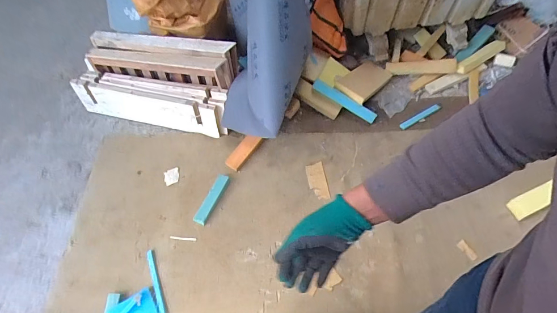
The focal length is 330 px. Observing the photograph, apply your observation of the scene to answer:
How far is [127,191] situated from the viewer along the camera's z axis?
1.494 metres

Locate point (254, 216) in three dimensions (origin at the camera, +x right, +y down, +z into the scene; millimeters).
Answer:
(-101, 260, 1443)

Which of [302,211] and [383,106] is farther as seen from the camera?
[383,106]

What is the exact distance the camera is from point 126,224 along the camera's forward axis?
1.425 m

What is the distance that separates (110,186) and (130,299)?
49.8cm

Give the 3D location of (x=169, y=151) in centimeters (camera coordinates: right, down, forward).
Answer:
(-52.1, -2.6, 160.6)

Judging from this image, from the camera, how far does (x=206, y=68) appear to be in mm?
1464

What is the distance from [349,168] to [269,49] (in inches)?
24.00

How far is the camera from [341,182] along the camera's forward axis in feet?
4.786

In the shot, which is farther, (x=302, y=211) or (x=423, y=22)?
(x=423, y=22)

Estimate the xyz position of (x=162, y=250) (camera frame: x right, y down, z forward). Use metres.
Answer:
(-0.483, 0.391, 1.393)

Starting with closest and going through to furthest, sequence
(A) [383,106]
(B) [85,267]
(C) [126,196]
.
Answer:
1. (B) [85,267]
2. (C) [126,196]
3. (A) [383,106]

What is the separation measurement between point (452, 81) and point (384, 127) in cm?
40.3

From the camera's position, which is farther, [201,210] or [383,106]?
[383,106]

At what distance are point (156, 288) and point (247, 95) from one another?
2.827 ft

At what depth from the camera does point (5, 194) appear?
1507 mm

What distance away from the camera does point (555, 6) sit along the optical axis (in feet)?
4.903

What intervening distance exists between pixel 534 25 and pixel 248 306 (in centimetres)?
177.2

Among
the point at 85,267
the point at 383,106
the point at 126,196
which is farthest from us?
the point at 383,106

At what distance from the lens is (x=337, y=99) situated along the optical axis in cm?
161.9

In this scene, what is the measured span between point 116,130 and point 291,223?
1.034 m

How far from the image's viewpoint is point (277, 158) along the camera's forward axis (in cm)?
158.2

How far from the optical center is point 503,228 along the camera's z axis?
1260mm
